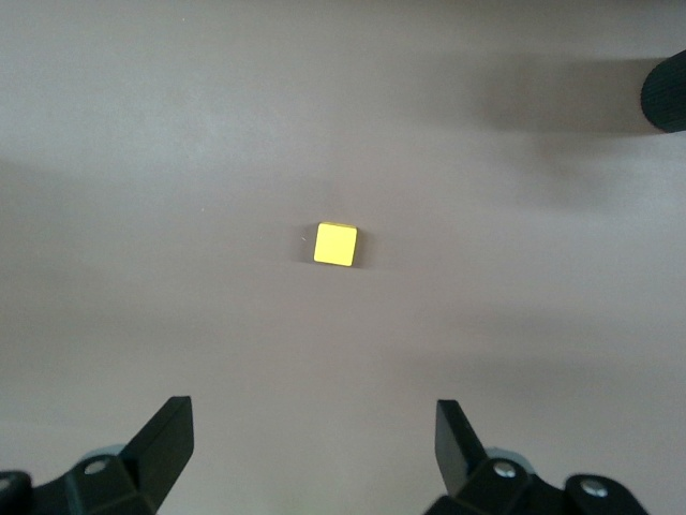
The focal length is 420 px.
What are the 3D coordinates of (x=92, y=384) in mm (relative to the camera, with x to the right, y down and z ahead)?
(-393, 194, 638)

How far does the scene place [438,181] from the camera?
1.877 feet

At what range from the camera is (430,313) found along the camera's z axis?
0.599 m

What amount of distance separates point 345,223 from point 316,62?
22.0cm

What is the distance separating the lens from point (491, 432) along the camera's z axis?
62.2 cm

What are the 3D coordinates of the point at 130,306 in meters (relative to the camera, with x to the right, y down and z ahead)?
(-0.322, 0.070, 0.617)

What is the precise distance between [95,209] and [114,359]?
22.8 centimetres

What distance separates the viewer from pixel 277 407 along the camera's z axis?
63.1cm

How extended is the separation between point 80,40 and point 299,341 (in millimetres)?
517

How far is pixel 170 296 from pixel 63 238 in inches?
7.03

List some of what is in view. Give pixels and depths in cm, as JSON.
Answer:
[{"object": "block", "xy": [334, 245], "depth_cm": 53.9}]

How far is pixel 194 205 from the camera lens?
0.590 metres

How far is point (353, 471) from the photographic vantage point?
2.102ft

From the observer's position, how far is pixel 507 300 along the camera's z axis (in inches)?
23.31

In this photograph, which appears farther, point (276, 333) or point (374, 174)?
point (276, 333)

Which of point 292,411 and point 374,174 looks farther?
point 292,411

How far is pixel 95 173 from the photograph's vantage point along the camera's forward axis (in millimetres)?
589
